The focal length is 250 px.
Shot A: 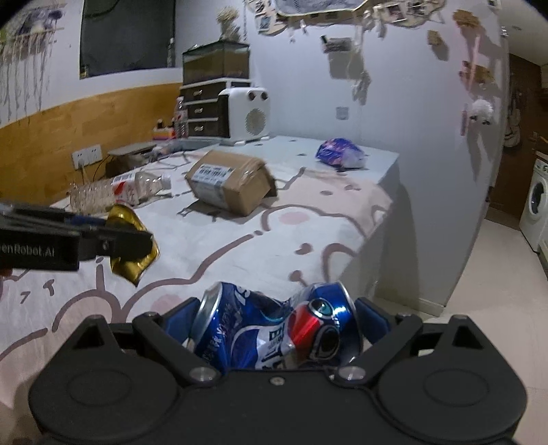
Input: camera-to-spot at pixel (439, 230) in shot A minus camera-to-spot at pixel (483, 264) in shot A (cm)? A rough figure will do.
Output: -49cm.
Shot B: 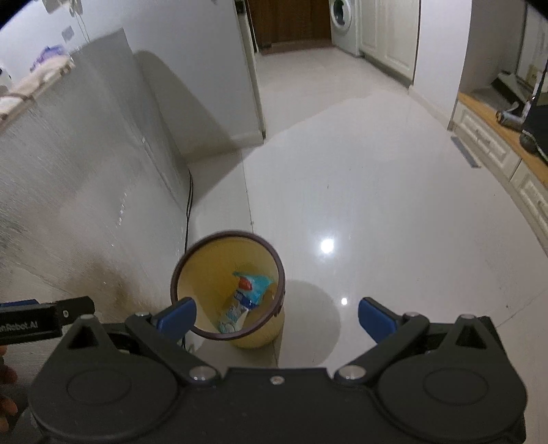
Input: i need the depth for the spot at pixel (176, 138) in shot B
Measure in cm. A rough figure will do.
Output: 105cm.
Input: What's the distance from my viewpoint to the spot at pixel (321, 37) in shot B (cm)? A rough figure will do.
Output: 230cm.
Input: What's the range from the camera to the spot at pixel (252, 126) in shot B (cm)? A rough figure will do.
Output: 111cm.
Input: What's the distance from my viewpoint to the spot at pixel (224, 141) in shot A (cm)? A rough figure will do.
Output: 95cm.
